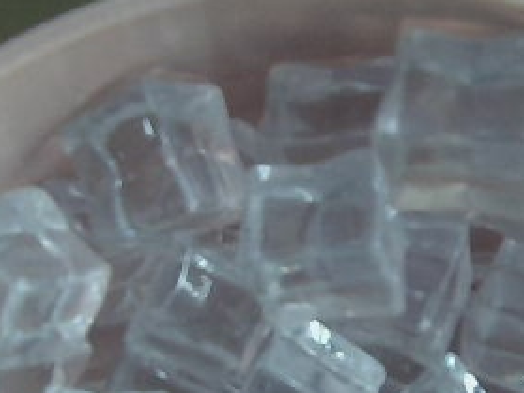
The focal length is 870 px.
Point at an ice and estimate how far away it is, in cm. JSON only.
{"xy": [462, 130], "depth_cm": 13.1}
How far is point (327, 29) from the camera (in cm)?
13.7
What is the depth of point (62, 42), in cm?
11.8
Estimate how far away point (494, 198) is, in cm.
13.5
